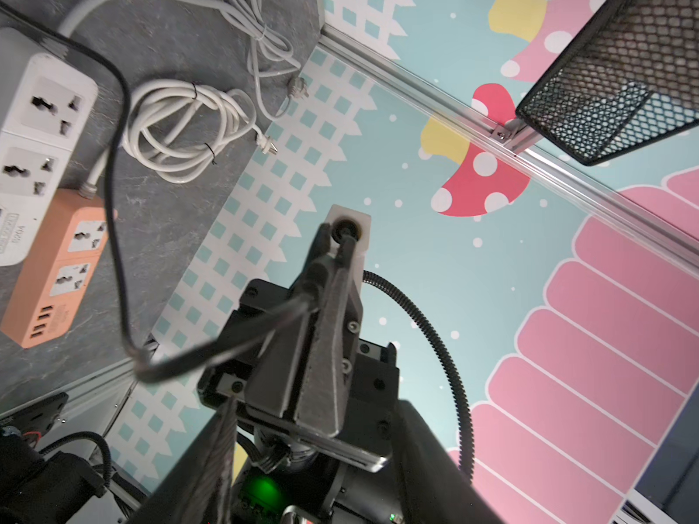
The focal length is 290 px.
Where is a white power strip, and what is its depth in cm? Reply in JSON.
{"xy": [23, 122], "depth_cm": 19.8}
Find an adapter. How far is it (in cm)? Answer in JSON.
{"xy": [58, 268], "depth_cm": 28.4}
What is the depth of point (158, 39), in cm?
28.3
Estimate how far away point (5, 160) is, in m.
0.20
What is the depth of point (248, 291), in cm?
17.2
